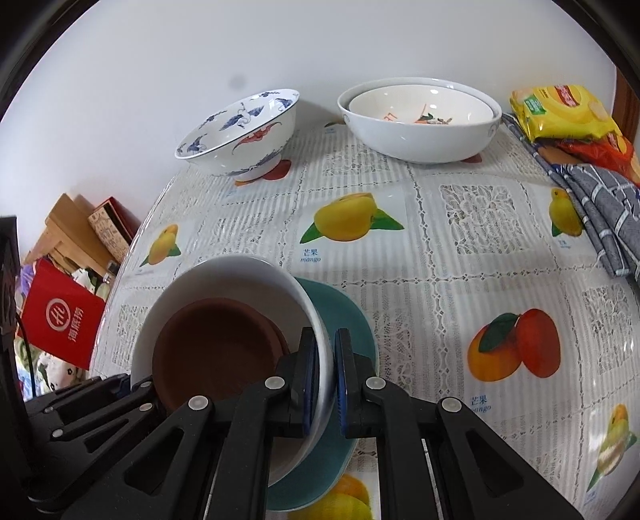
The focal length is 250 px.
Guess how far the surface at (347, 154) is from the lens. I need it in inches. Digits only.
11.1
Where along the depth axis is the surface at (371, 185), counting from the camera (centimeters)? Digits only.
23.9
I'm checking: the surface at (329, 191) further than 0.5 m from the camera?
no
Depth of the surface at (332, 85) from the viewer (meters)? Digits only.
0.298
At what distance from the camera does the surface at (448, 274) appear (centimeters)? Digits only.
16.9
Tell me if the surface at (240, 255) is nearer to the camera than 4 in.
no
